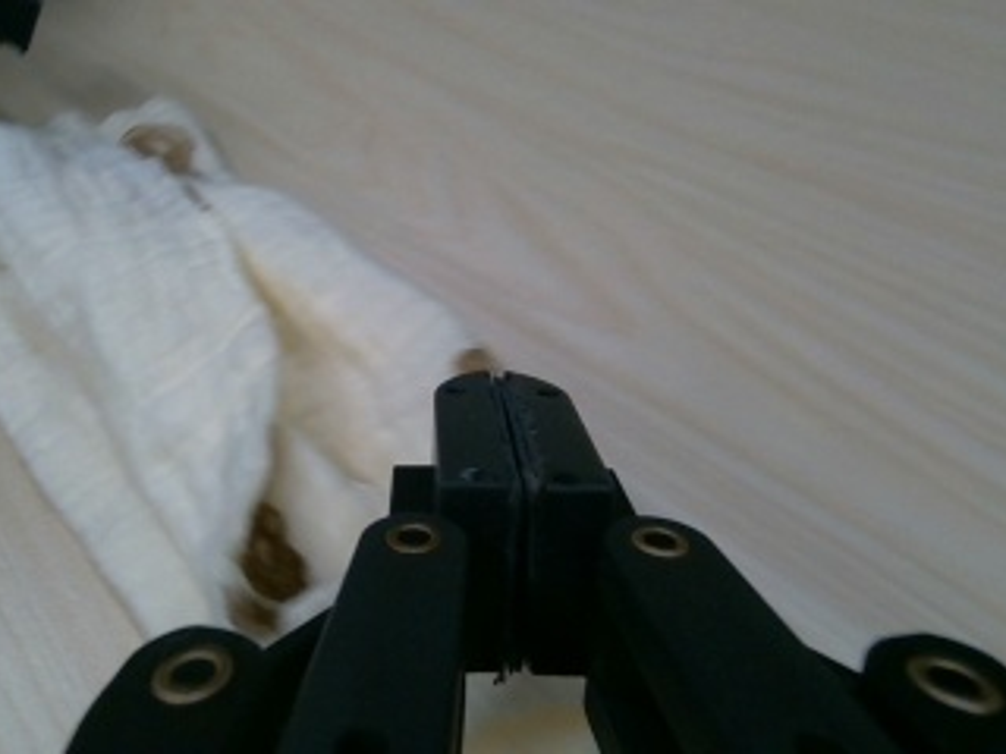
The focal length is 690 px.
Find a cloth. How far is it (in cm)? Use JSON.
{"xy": [202, 362], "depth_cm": 15.9}
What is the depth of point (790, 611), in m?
0.135
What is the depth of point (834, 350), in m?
0.169
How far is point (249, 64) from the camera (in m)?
0.271
